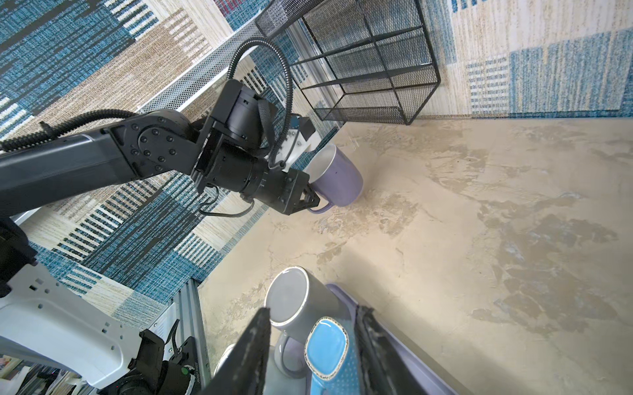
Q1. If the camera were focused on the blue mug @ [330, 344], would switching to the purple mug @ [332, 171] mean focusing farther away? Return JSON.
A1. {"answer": "yes"}

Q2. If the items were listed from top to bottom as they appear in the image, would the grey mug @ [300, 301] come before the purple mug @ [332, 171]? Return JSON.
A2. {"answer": "no"}

